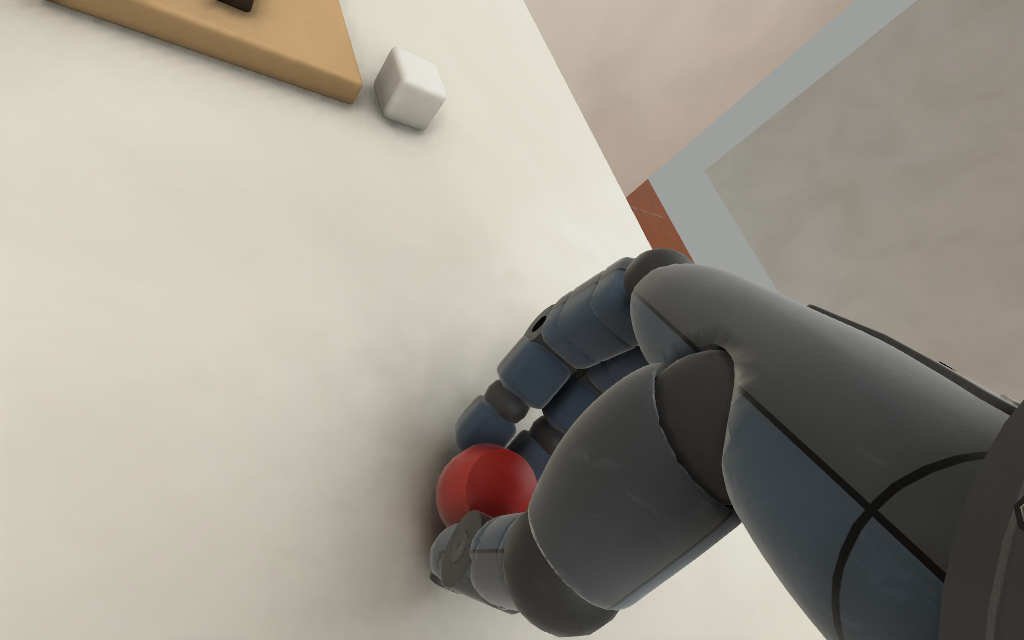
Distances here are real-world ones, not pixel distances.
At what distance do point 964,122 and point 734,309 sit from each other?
3.676m

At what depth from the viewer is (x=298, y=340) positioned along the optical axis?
0.475 ft

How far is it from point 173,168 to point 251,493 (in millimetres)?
101

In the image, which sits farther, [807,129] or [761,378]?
[807,129]

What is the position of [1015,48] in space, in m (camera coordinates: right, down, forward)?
(2.589, -1.396, 2.498)

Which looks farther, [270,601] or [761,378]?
[270,601]

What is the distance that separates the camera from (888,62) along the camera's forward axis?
2.884 m

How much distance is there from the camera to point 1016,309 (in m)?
2.470

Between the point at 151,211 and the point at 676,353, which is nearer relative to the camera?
the point at 676,353

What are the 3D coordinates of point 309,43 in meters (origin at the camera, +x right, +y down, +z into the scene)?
(-0.083, -0.113, 0.198)

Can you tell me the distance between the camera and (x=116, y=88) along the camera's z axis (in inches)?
5.87

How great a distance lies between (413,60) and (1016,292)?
3.448m

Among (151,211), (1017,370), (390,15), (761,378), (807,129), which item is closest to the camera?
(761,378)

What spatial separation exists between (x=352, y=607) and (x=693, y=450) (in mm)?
97

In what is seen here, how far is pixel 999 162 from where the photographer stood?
2.529 meters

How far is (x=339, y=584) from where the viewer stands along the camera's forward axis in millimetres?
119

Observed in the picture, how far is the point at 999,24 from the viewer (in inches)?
100.13

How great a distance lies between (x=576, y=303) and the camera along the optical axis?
13.1 centimetres

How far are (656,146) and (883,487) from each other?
1567 mm

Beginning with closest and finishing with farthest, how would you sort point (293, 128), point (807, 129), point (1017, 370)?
1. point (293, 128)
2. point (1017, 370)
3. point (807, 129)

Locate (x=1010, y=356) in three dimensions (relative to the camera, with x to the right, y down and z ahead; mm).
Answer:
(2546, 186, 2481)

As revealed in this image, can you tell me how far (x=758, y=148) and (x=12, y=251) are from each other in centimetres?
396.5

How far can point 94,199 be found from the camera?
0.129 meters
